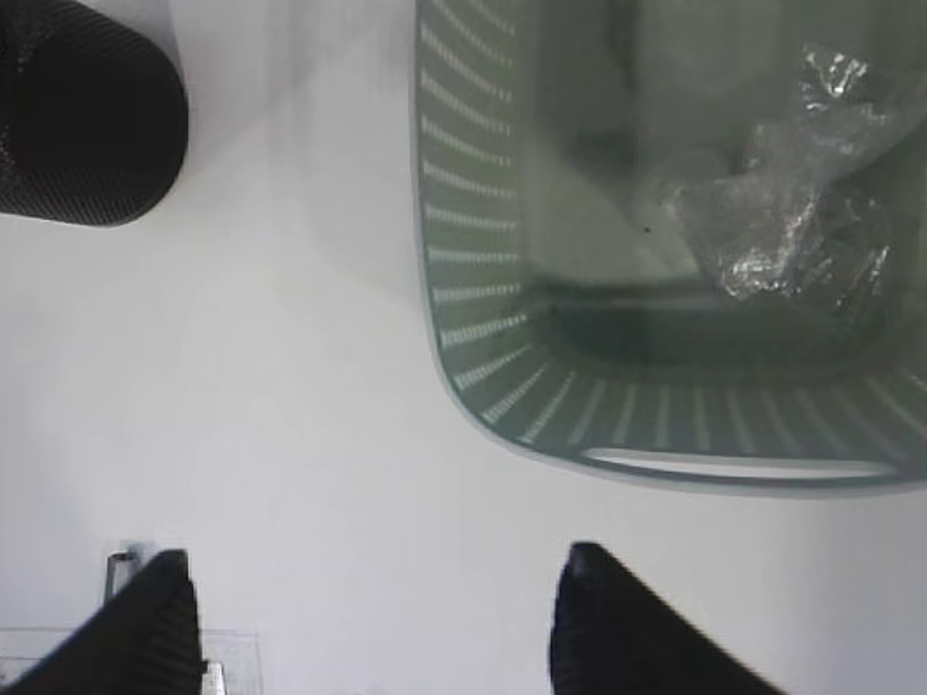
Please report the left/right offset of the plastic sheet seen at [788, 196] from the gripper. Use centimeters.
12.1 to the right
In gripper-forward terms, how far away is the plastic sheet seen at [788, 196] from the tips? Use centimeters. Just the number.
14.2
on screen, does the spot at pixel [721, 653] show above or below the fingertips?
below
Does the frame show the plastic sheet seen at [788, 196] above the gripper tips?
yes
